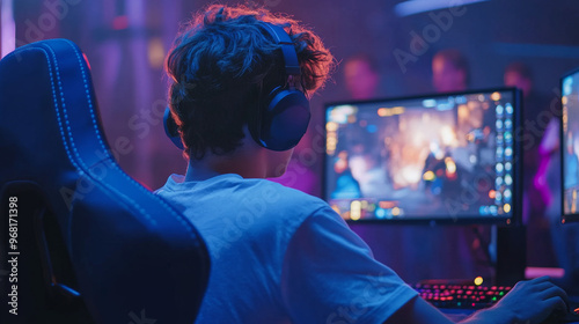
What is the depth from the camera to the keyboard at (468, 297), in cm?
111.8
